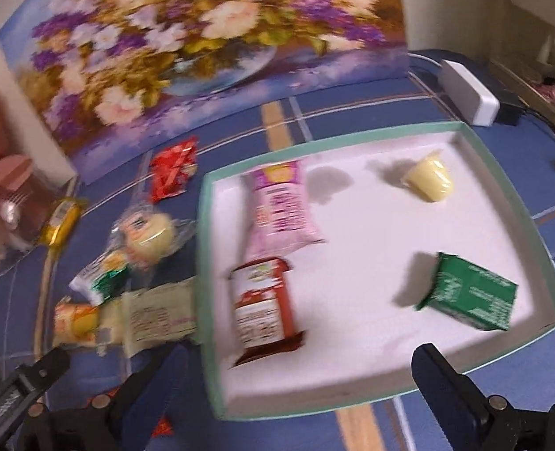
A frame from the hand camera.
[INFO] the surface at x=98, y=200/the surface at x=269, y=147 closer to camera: The surface at x=269, y=147.
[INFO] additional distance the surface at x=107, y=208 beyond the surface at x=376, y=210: 4.8 in.
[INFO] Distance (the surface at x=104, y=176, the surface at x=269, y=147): 12.3 in.
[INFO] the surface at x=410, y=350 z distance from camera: 6.6 in.
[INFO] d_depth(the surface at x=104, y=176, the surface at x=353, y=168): 5.7 in.
